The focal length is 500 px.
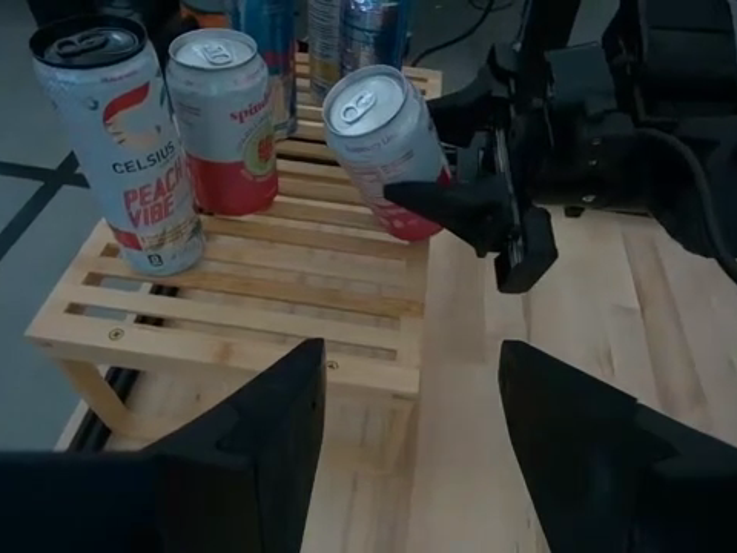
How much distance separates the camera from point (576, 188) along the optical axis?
12.92 inches

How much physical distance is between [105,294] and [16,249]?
5.541 feet

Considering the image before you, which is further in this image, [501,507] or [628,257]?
[628,257]

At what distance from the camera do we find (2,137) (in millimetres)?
2063

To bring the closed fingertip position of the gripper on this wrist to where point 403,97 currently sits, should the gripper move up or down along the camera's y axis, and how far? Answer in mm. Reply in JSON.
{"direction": "up", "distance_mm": 125}

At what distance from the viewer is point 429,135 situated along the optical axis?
30.9 centimetres

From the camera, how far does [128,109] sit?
0.831 ft

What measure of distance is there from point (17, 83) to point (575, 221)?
8.656ft

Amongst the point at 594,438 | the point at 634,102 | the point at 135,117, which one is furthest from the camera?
the point at 634,102

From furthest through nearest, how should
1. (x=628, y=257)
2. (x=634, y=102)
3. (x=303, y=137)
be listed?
(x=628, y=257)
(x=303, y=137)
(x=634, y=102)

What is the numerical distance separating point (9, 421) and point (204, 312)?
134.1 centimetres

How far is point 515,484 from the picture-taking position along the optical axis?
43.7cm

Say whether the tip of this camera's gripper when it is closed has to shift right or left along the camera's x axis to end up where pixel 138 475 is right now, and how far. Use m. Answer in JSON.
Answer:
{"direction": "left", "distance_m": 0.029}

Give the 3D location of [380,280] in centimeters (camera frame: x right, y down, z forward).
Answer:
(0.8, 0.3, 36.1)

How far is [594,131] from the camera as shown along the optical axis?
28.1 centimetres

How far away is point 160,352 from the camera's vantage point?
0.315 meters

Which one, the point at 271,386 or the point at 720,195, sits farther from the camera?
the point at 720,195

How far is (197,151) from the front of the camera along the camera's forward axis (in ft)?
1.150

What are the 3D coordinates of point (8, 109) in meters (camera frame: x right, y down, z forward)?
(-1.570, -0.726, 2.187)

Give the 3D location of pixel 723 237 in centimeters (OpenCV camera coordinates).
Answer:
(19.7, -2.2, 26.9)

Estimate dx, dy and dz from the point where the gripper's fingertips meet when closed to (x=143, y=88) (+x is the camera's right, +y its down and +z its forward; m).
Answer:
(-0.126, -0.115, 0.143)

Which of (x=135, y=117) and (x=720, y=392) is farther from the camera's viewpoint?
(x=720, y=392)

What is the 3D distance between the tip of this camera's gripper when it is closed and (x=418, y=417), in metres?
0.382

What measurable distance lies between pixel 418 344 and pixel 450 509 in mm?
183

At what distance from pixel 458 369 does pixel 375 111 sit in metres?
0.300

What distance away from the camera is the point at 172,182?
1.000 ft

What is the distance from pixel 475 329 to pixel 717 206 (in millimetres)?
298
